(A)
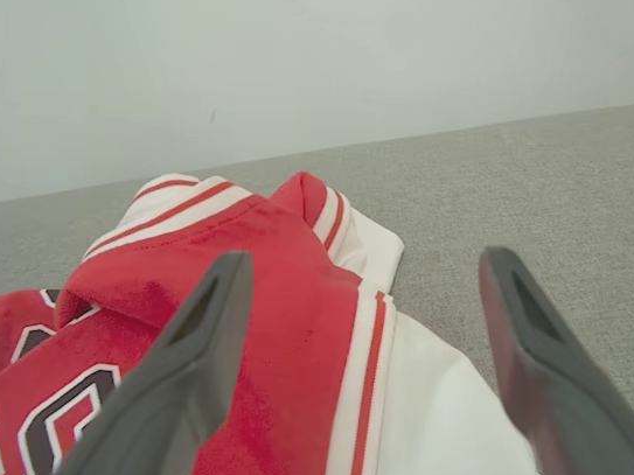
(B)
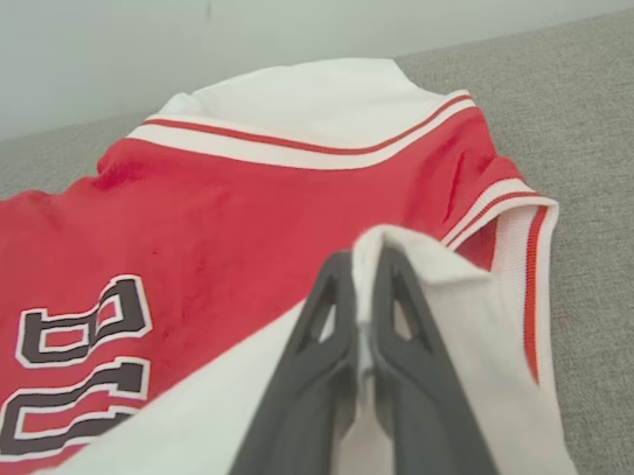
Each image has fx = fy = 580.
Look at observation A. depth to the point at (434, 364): 23.3 cm.
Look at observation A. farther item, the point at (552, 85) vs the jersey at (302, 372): The point at (552, 85).
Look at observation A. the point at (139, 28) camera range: 63.0 cm.
